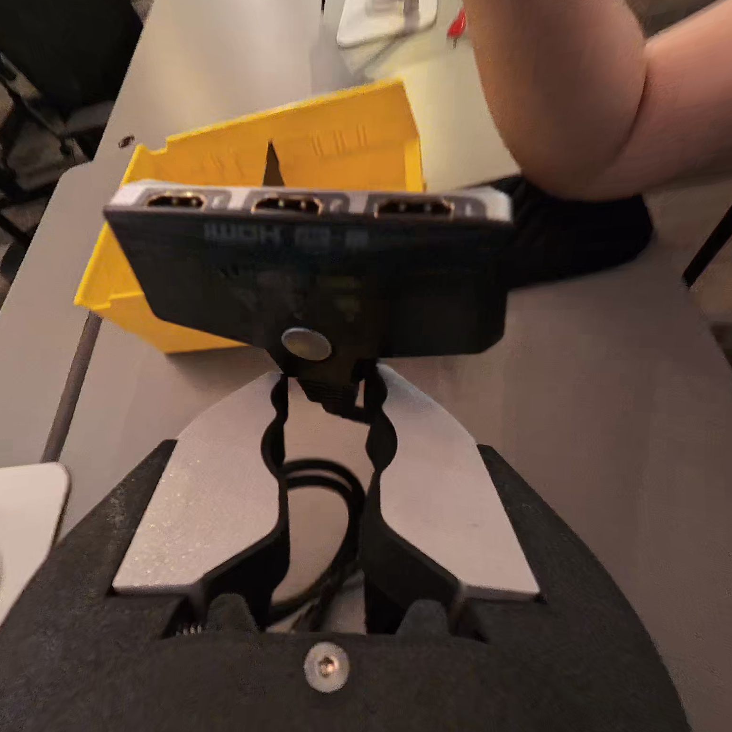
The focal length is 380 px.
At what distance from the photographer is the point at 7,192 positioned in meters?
1.933

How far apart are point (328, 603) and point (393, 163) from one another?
42.1cm

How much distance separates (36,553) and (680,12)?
2590 millimetres

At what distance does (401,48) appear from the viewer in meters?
0.667

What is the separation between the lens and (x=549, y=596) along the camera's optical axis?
0.062 m

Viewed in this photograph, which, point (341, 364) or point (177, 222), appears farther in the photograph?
point (341, 364)

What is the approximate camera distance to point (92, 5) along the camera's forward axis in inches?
41.81

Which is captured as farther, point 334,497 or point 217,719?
point 334,497

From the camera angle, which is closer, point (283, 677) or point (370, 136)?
point (283, 677)

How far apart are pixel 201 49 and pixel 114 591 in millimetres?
1058

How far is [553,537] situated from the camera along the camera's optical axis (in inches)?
2.84

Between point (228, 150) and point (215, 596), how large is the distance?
45.8cm

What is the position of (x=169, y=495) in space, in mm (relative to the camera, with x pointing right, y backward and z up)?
(-41, -72, -27)

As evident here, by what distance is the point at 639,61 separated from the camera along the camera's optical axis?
0.303 m

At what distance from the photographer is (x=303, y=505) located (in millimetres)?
294

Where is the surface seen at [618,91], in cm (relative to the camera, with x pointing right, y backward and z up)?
(17.2, -30.2, 18.8)

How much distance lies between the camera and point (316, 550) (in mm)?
275

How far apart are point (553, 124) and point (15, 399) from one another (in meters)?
0.584

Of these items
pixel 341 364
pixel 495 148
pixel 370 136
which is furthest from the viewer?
pixel 495 148

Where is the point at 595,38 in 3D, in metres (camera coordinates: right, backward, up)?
(0.141, -0.275, 0.203)

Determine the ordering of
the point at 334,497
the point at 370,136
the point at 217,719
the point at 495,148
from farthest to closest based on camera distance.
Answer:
the point at 495,148, the point at 370,136, the point at 334,497, the point at 217,719

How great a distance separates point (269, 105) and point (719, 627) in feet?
2.624

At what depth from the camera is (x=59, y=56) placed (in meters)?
0.976
